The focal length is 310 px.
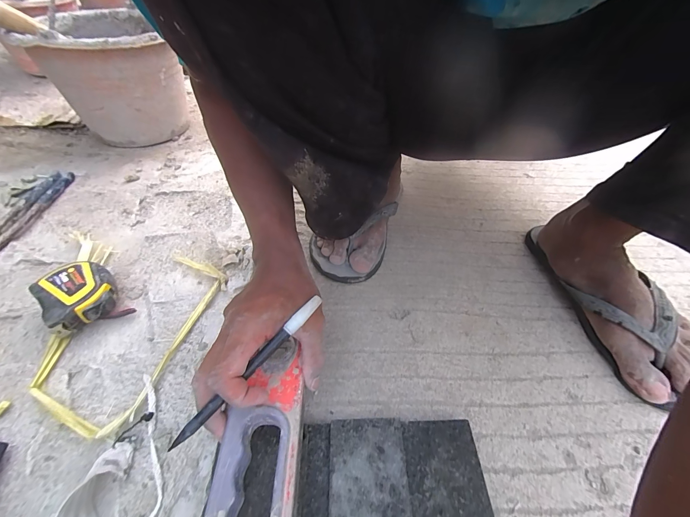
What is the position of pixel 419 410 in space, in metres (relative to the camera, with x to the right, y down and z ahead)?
(0.070, 0.144, 0.294)

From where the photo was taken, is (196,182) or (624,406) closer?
(624,406)

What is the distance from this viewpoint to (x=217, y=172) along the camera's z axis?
57.6cm

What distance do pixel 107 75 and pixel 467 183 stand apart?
2.160 feet

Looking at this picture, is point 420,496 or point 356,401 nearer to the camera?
point 420,496

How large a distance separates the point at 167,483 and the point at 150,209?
40.6 centimetres

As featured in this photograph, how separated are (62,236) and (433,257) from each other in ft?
1.748

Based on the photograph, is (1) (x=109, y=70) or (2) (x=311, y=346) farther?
(1) (x=109, y=70)

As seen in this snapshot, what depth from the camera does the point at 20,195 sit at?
1.630 ft

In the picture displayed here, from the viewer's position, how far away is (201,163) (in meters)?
0.598

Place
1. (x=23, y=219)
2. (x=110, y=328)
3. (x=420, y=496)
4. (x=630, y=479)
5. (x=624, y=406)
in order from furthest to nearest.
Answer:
(x=23, y=219), (x=110, y=328), (x=624, y=406), (x=630, y=479), (x=420, y=496)

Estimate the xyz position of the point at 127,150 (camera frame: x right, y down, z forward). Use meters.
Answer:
(-0.437, -0.216, 0.623)

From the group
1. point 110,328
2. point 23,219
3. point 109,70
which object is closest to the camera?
point 110,328

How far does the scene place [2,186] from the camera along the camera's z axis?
51.8 centimetres

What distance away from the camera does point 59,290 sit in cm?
33.7

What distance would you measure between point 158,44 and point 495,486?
2.514ft

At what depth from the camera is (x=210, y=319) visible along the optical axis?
1.205 feet

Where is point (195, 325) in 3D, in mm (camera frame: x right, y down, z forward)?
(-173, 77, 359)

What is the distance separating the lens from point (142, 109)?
581 mm

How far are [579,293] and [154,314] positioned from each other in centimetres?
49.5

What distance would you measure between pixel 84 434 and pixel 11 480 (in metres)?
0.056

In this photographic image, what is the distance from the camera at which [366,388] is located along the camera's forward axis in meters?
0.307

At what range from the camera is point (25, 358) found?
32.3 cm
